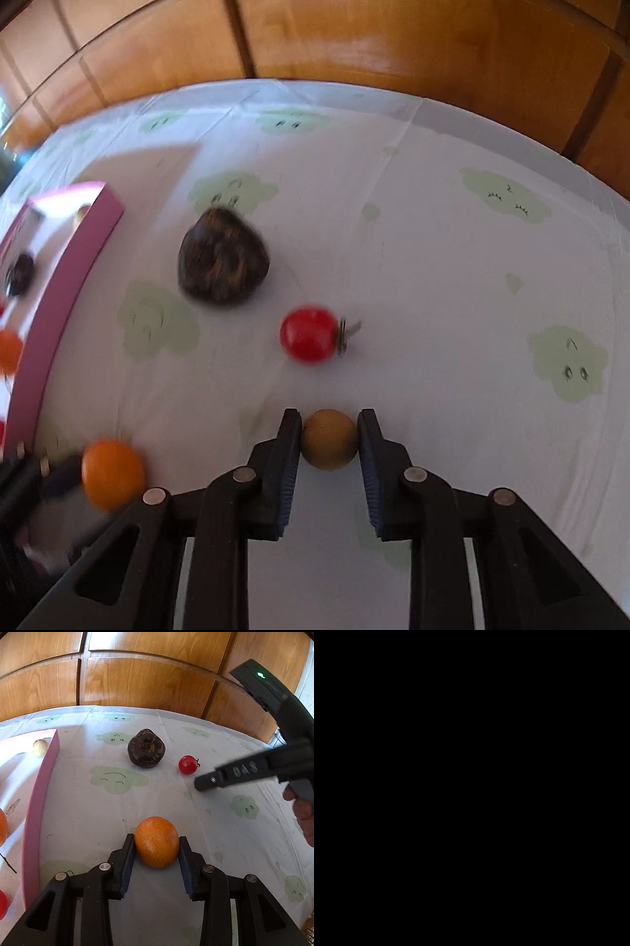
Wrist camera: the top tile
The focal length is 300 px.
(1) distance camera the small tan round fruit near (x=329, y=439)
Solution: 9.8 centimeters or so.
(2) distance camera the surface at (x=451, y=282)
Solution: 14.3 centimeters or so.
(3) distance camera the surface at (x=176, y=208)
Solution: 18.5 centimeters or so.
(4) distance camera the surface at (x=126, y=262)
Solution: 17.2 centimeters or so.
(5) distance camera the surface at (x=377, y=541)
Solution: 10.0 centimeters or so.
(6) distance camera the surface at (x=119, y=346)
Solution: 14.8 centimeters or so.
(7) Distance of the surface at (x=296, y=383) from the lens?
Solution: Estimated at 13.2 centimeters.
